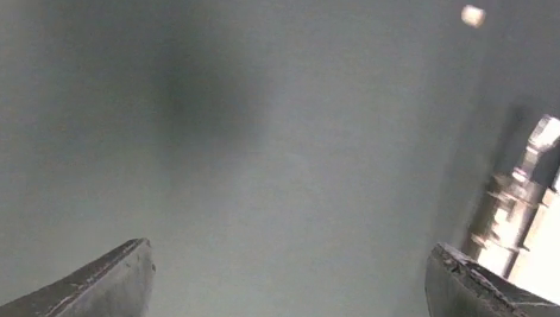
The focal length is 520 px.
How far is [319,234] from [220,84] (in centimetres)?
8.0

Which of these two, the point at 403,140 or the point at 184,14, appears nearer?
the point at 184,14

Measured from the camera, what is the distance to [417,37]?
21.1cm

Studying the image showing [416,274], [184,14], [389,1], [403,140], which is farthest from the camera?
[416,274]

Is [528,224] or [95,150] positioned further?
[528,224]

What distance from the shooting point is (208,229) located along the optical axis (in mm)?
211

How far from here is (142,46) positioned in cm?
18.1

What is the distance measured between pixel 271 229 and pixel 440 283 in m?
0.099

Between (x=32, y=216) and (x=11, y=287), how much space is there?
0.031 m

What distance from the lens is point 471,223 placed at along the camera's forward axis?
0.251 m

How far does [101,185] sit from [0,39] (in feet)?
0.194

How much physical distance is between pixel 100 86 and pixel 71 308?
0.104 metres

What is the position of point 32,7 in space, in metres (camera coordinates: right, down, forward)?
(-0.079, -0.048, 0.168)

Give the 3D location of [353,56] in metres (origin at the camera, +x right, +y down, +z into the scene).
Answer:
(0.029, -0.040, 0.205)

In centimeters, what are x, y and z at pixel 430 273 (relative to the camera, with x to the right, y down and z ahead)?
(4.2, 3.2, 14.2)

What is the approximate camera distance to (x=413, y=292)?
255 millimetres

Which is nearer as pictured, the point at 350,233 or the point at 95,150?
the point at 95,150

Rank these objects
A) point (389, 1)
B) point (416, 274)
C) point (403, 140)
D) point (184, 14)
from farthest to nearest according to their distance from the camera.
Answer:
point (416, 274) → point (403, 140) → point (389, 1) → point (184, 14)

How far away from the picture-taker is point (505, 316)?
3.60 inches

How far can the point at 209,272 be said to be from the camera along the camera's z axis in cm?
21.7

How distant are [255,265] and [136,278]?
94mm

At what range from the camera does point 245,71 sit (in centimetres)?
19.5

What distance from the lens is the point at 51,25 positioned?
17.1 centimetres
